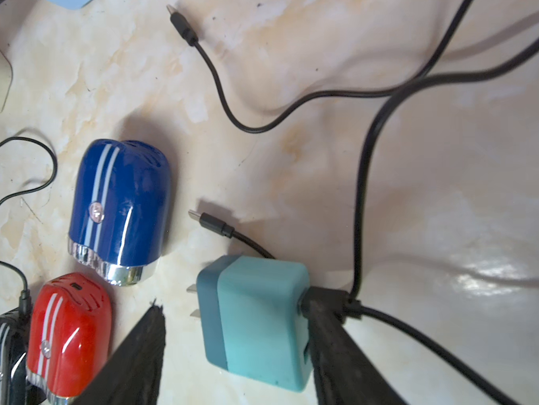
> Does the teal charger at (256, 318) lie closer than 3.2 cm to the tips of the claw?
yep
